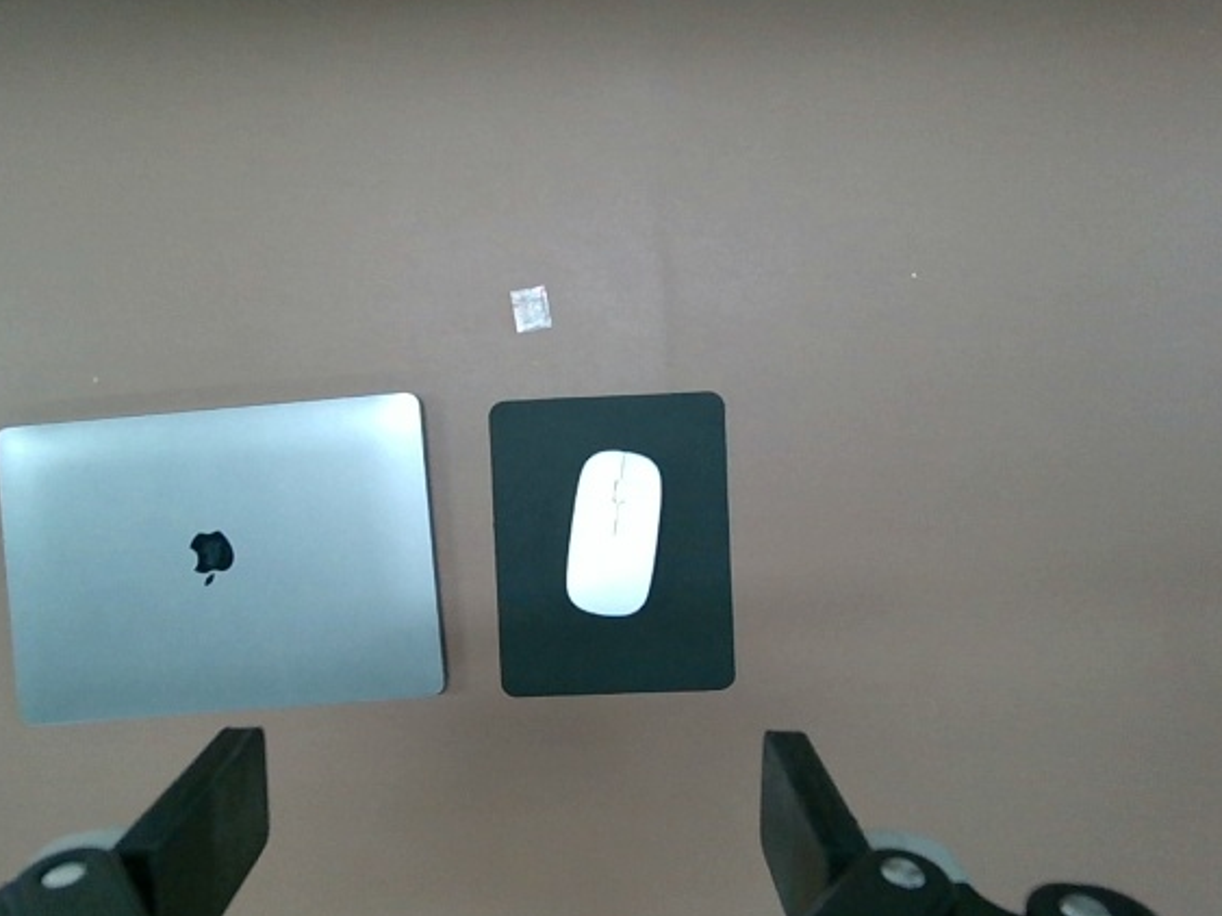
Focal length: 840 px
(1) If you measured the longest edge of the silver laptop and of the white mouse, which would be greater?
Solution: the silver laptop
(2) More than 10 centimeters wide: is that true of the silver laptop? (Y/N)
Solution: Y
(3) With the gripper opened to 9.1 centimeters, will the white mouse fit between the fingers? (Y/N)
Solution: Y
